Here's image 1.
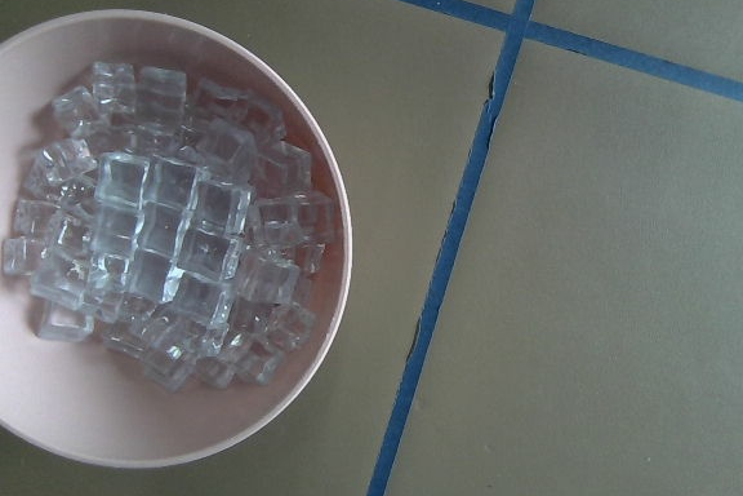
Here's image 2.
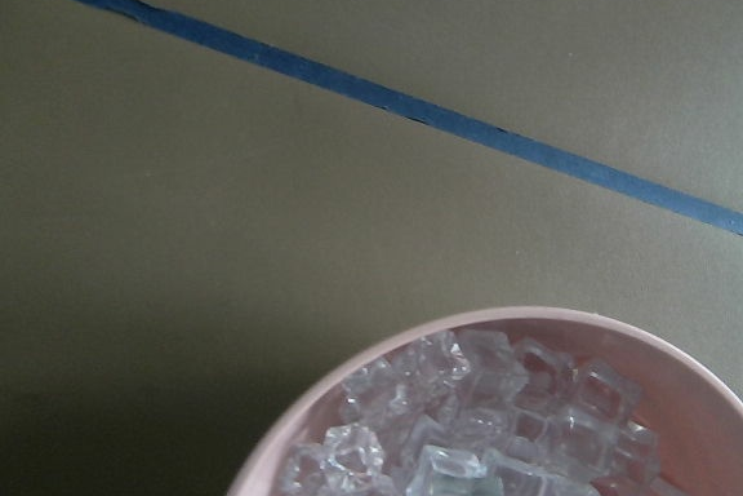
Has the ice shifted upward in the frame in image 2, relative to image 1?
no
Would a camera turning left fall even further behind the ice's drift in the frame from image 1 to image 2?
yes
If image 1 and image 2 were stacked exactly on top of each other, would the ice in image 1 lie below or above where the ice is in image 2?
above
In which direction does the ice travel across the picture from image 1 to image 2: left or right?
right
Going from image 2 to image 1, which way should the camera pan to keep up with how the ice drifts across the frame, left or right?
left
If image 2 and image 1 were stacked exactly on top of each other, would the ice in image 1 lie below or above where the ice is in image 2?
above
